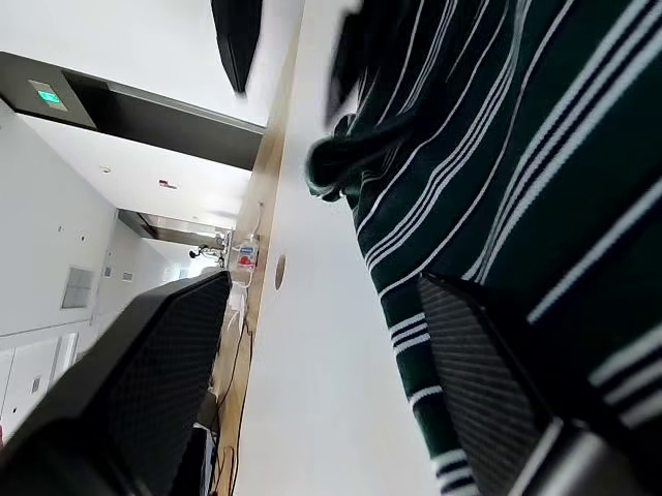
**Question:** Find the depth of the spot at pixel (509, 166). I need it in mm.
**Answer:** 100 millimeters from the camera.

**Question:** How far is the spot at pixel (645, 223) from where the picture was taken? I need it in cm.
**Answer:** Close to 6.7 centimeters.

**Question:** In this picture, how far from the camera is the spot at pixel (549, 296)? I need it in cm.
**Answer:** The depth is 7.9 centimeters.

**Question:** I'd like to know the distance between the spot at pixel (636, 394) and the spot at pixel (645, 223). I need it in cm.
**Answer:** Approximately 3.6 centimeters.

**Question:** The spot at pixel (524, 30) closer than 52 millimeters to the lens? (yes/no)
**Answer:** No

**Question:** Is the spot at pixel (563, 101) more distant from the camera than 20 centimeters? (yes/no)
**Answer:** No

